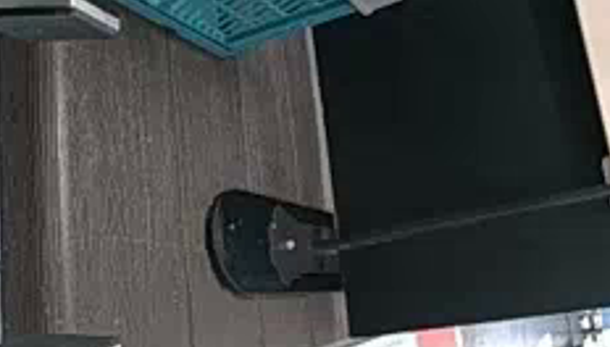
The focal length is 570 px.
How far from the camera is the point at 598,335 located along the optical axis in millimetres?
4418

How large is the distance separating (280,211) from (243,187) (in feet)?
0.149

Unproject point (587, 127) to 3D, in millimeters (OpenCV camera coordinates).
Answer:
(253, -42, 487)

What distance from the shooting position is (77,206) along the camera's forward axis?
1.141 feet

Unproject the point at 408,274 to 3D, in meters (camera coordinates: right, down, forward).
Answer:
(0.104, 0.101, 0.562)

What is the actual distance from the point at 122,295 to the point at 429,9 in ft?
1.335

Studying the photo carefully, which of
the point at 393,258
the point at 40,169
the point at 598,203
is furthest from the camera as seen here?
the point at 393,258

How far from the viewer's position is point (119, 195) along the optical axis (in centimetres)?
37.7

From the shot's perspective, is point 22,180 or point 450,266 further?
point 450,266

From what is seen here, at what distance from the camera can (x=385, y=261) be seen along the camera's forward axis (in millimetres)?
574

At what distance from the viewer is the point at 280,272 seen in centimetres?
49.4

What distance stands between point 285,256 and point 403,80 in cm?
22.3

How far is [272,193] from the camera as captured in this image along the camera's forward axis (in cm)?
52.8

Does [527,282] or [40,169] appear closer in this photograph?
[40,169]

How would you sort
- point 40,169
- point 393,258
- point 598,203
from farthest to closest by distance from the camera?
point 393,258 > point 598,203 > point 40,169

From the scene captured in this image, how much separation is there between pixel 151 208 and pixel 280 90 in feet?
0.743

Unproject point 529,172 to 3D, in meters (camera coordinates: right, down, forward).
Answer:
(0.208, -0.001, 0.510)

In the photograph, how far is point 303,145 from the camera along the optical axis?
59.3cm

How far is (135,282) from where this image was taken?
37.2 centimetres

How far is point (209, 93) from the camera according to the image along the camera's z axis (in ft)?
1.578

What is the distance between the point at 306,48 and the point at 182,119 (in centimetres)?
24.3

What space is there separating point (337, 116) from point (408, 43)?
0.356 feet

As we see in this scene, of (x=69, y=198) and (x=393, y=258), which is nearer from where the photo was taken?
(x=69, y=198)
